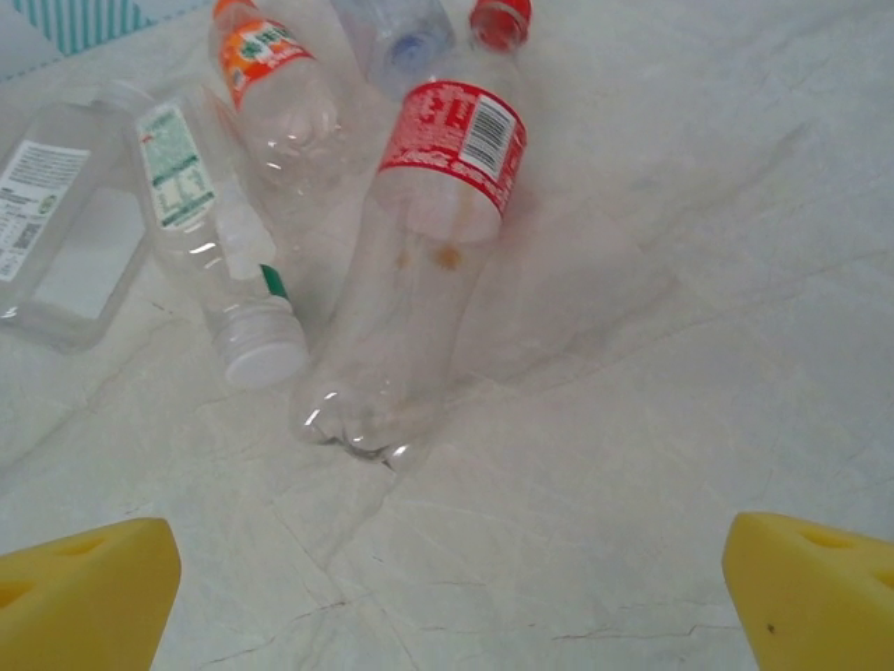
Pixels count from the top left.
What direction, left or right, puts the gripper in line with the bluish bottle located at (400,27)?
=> left
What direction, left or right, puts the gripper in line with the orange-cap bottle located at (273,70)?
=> left
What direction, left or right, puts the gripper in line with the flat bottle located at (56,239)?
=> left
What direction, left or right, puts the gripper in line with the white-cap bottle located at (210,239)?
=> left
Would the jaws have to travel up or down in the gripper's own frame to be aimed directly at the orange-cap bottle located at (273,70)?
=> up
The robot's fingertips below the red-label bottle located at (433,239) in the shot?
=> yes
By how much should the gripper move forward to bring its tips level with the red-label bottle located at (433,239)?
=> 15.0 cm
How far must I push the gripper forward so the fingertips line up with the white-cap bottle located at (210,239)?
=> 18.4 cm
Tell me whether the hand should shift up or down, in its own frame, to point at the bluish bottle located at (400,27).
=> up
